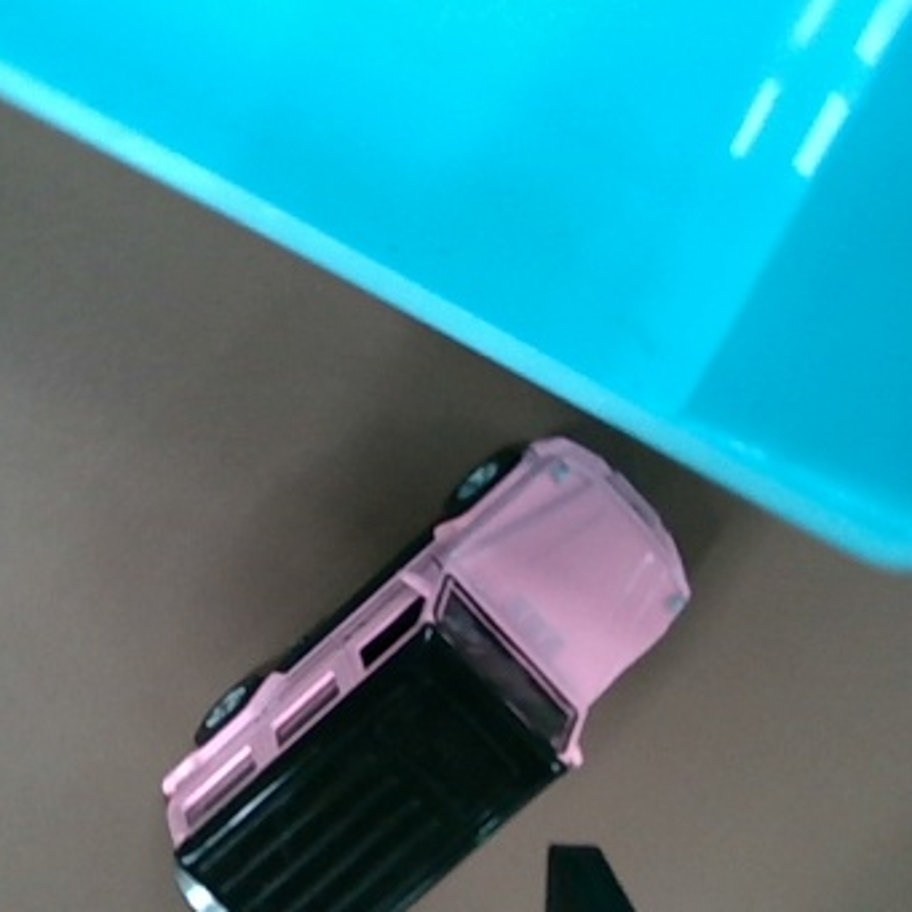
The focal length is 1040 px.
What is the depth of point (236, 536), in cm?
25.0
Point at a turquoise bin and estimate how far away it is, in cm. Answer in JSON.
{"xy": [768, 143], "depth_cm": 23.8}
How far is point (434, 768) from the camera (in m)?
0.21
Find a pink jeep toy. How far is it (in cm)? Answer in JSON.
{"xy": [357, 766], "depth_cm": 21.4}
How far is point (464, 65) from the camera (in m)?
0.23
